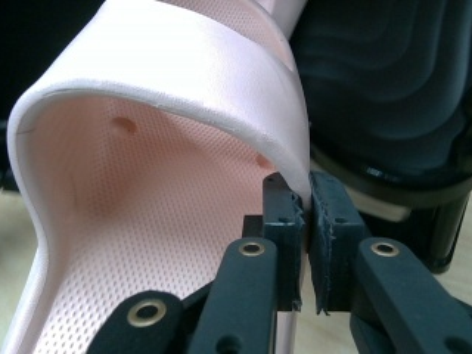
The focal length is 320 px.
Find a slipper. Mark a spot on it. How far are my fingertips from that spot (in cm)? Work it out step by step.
Where the fingertips would meet: at (296, 195), depth ≈ 11.2 cm
Slipper: at (157, 121), depth ≈ 17.2 cm
Ahead = object depth - fingertip depth = 17.2 - 11.2 = 6.0 cm
Right of the fingertips ≈ -7.0 cm
Down from the fingertips ≈ -3.6 cm
Total distance = sqrt(ahead^2 + right^2 + down^2) = sqrt(6.0^2 + (-7.0)^2 + (-3.6)^2) = 9.9 cm
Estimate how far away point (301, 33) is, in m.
0.268
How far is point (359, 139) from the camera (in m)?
0.204
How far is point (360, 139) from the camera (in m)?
0.204
